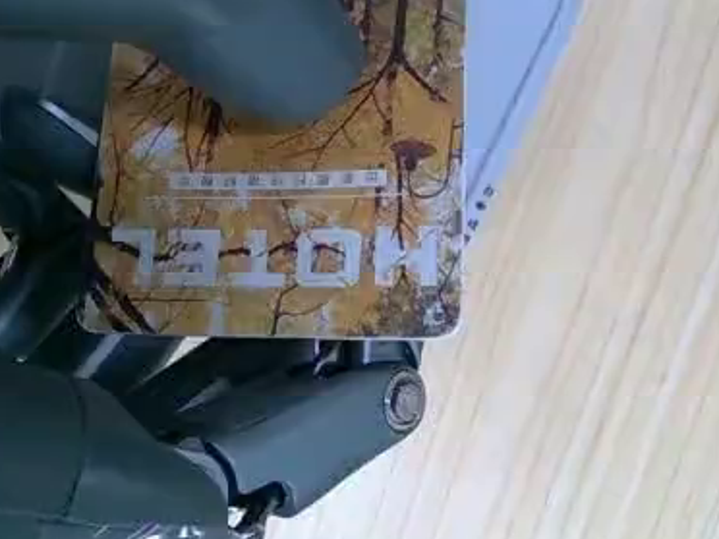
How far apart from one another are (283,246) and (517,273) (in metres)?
0.11

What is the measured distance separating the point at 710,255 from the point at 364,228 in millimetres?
152

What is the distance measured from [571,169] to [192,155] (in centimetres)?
12.0

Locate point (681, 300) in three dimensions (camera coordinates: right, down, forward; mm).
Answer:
(89, 8, 234)

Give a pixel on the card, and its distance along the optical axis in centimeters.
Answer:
[296, 261], 11.6 centimeters

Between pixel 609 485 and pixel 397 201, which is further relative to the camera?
pixel 609 485

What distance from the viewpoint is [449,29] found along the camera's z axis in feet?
0.38

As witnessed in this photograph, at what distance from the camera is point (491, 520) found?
23.5 centimetres

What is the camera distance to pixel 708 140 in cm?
22.0

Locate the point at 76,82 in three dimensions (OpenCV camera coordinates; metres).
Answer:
(-0.054, -0.036, 0.157)

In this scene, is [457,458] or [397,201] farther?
[457,458]

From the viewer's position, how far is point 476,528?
0.23m

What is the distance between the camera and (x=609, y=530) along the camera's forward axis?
250 millimetres

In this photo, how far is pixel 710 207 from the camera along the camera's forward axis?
8.96 inches

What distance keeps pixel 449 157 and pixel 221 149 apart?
1.26 inches

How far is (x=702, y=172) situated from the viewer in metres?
0.22

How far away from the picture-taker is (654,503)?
25.3cm
